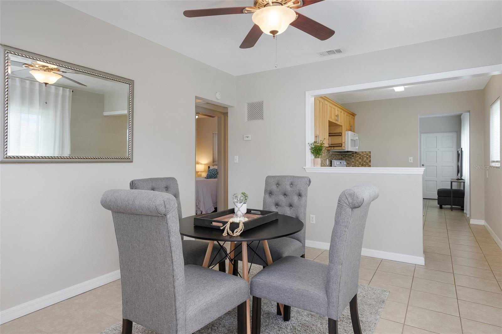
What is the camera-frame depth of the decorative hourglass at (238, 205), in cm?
210.4
